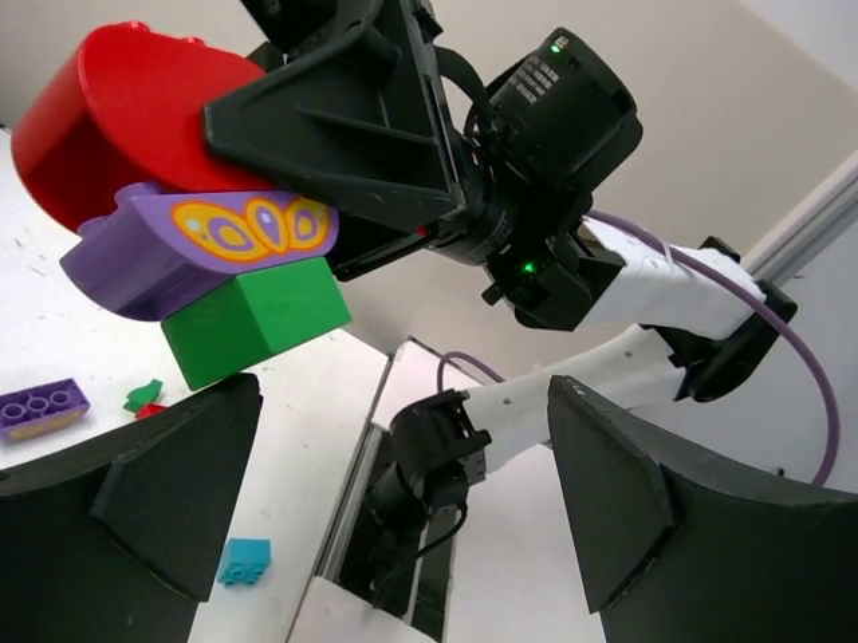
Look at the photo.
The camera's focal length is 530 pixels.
the small purple studded plastic brick seen at (34, 411) or the green brick seen at (266, 311) farther away: the small purple studded plastic brick
the green brick seen at (266, 311) aperture needed: 1.9 cm
the green brick seen at (266, 311) long side: 4.3 cm
range the green brick seen at (266, 311) to the small purple studded plastic brick seen at (34, 411): 38.5 cm
